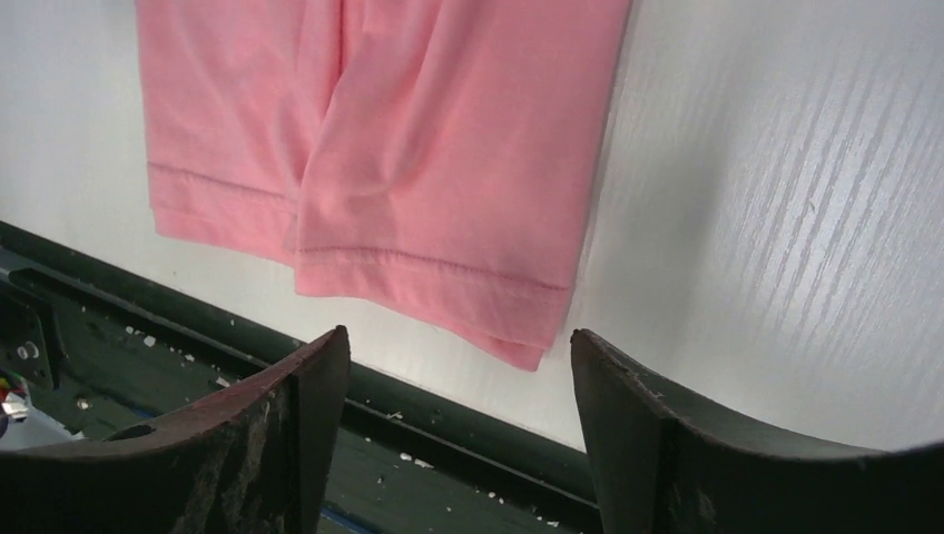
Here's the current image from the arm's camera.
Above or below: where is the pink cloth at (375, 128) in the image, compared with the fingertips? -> above
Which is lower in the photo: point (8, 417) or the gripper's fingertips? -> point (8, 417)
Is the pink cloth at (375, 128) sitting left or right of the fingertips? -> left
